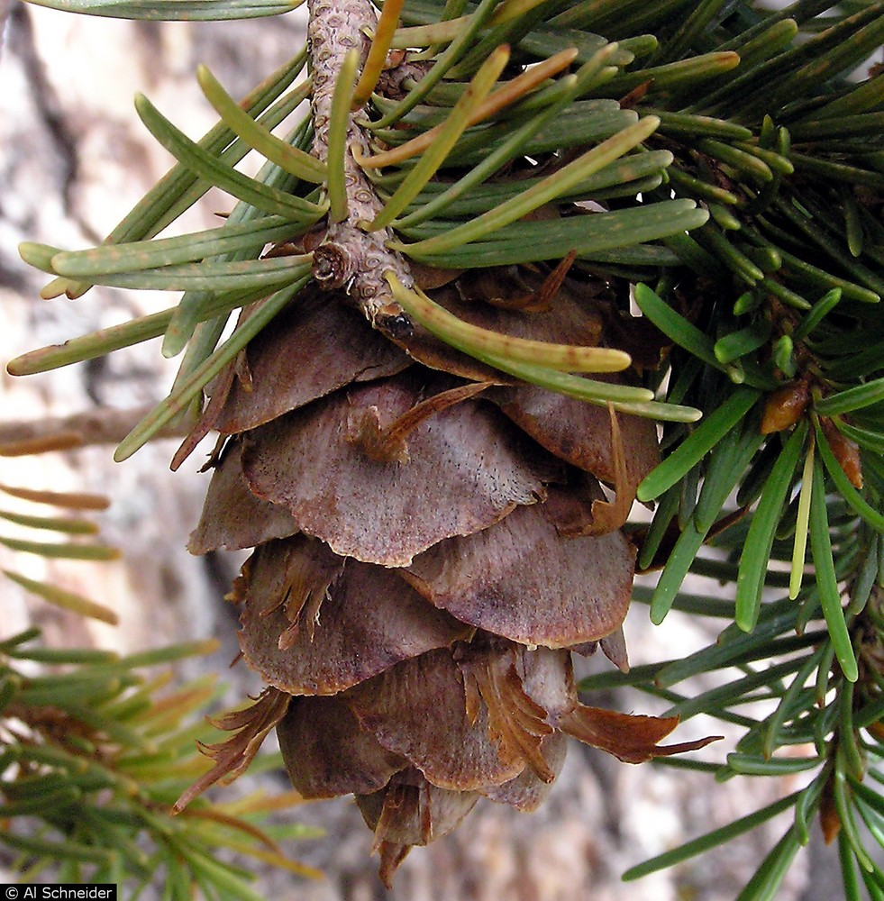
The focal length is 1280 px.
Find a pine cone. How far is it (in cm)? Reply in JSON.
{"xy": [429, 552], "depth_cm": 12.5}
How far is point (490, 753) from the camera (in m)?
0.13
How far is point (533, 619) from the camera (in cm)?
12.3
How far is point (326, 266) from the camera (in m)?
0.12
